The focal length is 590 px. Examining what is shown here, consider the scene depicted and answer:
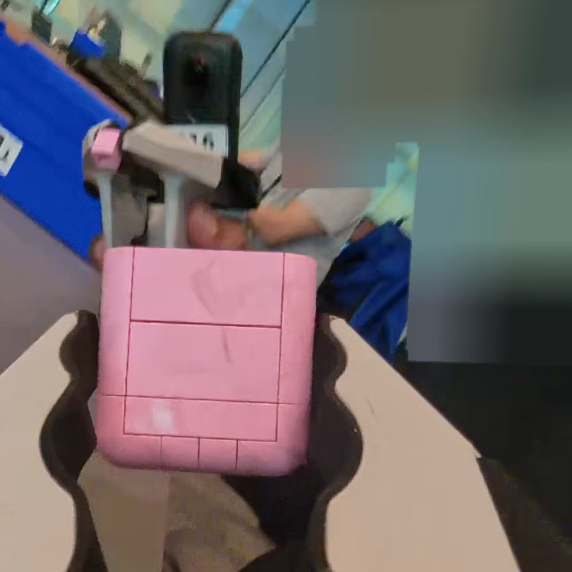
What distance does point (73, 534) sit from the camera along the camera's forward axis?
70mm

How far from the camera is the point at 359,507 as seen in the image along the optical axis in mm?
80

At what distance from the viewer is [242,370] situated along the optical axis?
0.407 feet

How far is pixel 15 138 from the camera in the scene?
48.9cm

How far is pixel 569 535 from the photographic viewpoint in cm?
22.2

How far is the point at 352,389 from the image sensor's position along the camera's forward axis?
0.351 ft

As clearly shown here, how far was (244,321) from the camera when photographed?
0.125m
